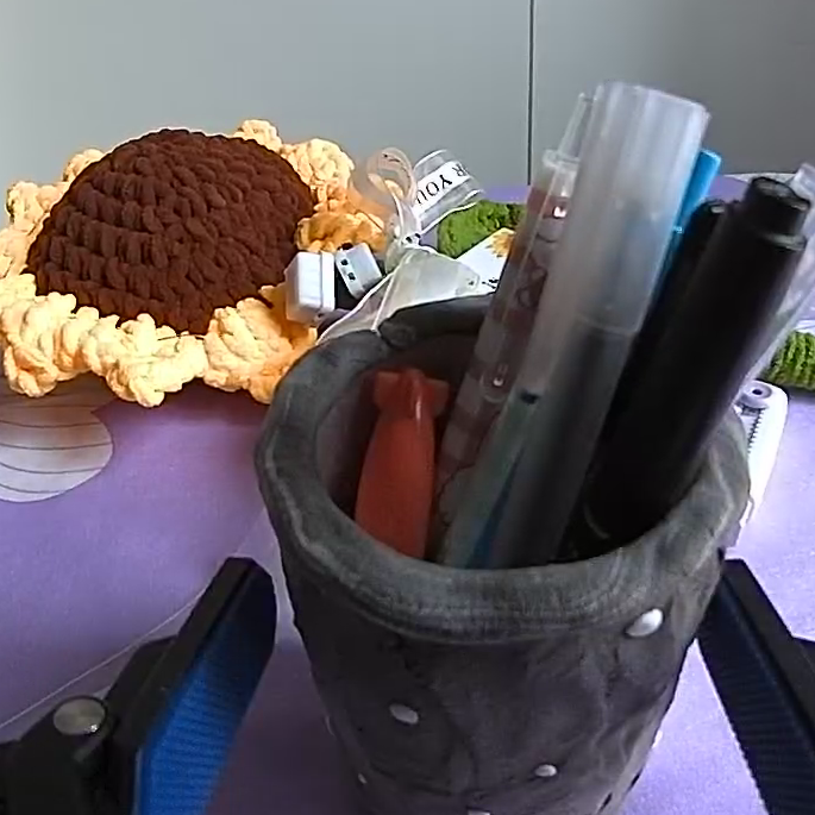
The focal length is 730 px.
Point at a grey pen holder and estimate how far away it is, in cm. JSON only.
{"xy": [505, 652], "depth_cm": 7.7}
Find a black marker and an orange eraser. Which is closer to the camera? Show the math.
Black marker: pixel (710, 345), depth: about 7.5 cm
Orange eraser: pixel (399, 462), depth: about 10.0 cm
Compare the depths: 7.5 < 10.0
Answer: black marker
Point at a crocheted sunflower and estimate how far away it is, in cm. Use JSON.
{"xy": [161, 261], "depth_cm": 24.8}
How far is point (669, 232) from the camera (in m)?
0.077
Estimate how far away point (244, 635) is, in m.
0.100
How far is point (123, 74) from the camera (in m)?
0.515
